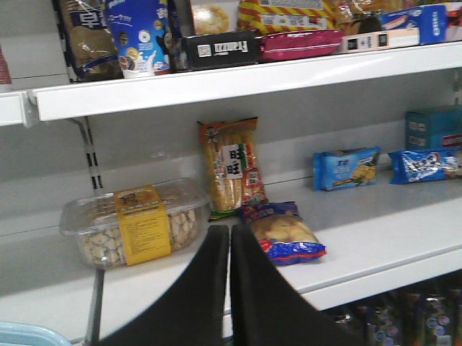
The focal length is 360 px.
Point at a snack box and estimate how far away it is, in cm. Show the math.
Position in the image: (92, 220)
Endpoints: (75, 238), (200, 212)
Size in pixels = √((200 − 75)² + (238 − 212)²) = 128 px
Real size ≈ 20.1 cm
Distance from the camera = focal length × real size ÷ size in pixels = 360 × 20.1 ÷ 128 = 56.5 cm
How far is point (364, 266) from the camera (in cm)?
52.5
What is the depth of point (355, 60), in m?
0.427
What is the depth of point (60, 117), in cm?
34.9
